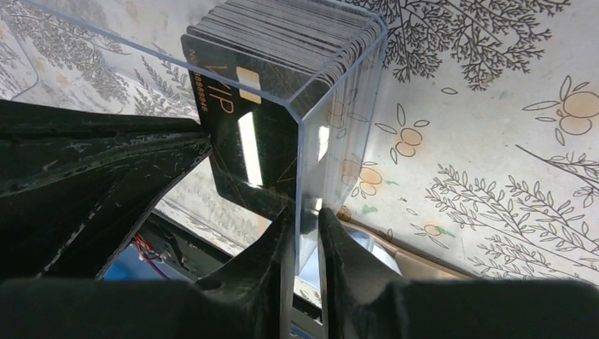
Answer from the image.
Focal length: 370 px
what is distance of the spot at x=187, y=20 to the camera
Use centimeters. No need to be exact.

18 cm

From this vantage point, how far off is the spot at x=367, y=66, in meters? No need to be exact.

0.13 m

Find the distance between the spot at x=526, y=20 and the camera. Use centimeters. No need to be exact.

11 cm

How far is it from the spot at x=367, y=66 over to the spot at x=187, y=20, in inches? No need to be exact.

4 in

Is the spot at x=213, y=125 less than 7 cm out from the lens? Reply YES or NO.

NO

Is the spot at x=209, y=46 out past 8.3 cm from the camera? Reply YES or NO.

YES

